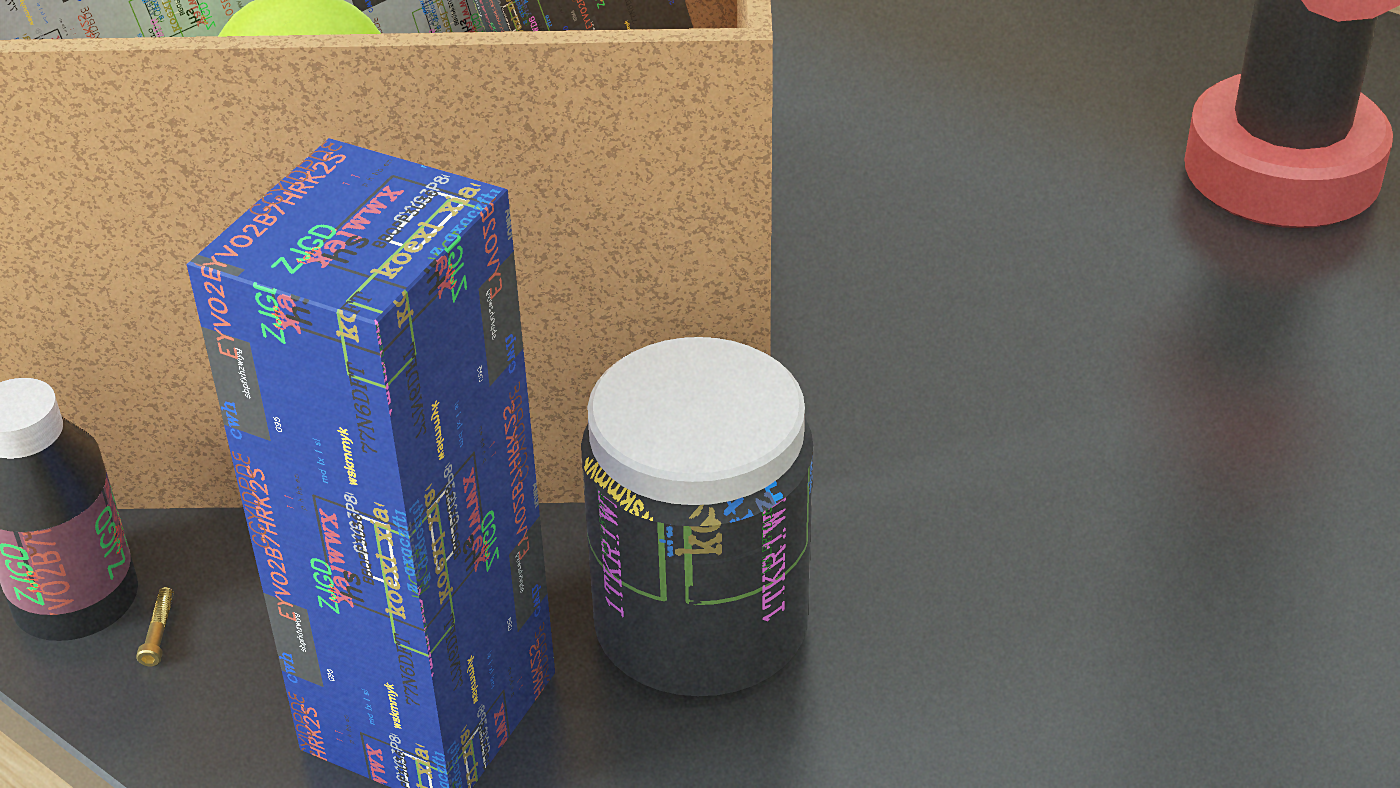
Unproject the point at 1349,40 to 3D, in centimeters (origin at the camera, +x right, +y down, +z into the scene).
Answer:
(29.9, -16.3, 91.7)

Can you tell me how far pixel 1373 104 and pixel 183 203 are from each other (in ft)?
1.919

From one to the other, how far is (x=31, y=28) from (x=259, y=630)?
9.82 inches

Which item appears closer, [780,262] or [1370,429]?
[1370,429]

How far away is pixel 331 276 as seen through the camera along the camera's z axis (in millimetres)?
578

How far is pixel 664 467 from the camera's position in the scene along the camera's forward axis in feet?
2.219

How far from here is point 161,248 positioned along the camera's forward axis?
74.2 cm

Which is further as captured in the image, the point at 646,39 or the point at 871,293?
the point at 871,293

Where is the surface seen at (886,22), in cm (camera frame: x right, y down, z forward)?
(10.5, -20.9, 111.7)

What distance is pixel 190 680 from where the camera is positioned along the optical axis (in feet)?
2.492

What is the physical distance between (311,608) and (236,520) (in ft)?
0.553

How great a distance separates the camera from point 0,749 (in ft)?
5.477

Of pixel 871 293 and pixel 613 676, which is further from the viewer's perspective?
pixel 871 293

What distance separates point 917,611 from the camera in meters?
0.780

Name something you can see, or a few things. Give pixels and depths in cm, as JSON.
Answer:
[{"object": "bolt", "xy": [156, 630], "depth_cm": 76.9}, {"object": "bottle", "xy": [57, 521], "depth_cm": 73.8}]

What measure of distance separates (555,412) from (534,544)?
10.1 centimetres

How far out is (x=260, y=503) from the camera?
2.115 feet

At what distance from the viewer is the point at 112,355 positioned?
776 millimetres
